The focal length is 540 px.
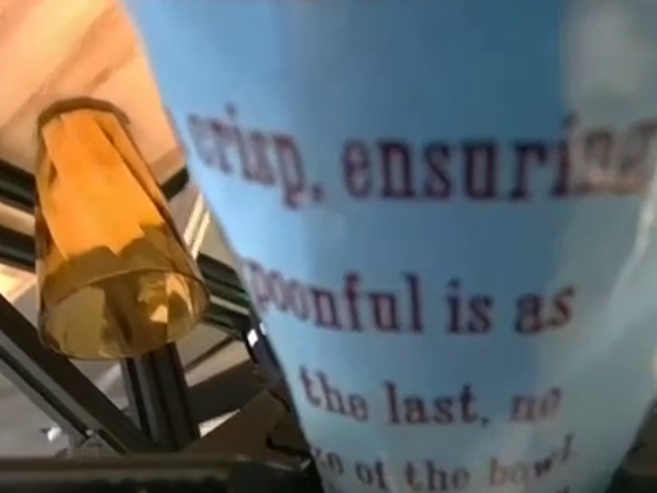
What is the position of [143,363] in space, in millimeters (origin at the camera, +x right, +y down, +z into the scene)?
(-128, 82, 385)

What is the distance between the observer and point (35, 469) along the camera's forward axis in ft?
0.122

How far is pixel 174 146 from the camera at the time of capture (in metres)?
0.444

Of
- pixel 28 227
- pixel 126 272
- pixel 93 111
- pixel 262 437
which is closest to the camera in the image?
pixel 262 437

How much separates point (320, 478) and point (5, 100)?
38.2 cm

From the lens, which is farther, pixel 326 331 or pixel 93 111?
pixel 93 111

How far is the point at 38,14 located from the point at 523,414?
0.366 meters

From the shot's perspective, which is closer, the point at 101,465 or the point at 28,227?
the point at 101,465

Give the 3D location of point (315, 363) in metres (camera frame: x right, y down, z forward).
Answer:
(-0.001, 0.011, 0.053)

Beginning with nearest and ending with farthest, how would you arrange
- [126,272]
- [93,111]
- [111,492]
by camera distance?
1. [111,492]
2. [126,272]
3. [93,111]

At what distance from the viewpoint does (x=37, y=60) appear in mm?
348

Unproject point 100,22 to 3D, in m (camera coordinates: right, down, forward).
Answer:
(-0.139, -0.138, 0.343)

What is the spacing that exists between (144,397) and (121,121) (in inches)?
7.61

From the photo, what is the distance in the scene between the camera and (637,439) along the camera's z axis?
5.8 centimetres

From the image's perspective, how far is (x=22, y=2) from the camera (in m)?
0.318

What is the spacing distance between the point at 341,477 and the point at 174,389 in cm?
36.1

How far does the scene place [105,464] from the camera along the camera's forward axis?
3.7 centimetres

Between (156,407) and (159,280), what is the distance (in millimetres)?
97

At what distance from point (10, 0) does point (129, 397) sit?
254mm

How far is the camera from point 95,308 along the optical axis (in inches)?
13.01

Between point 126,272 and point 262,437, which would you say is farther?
point 126,272

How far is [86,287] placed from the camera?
0.295 meters

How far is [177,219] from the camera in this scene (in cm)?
46.0
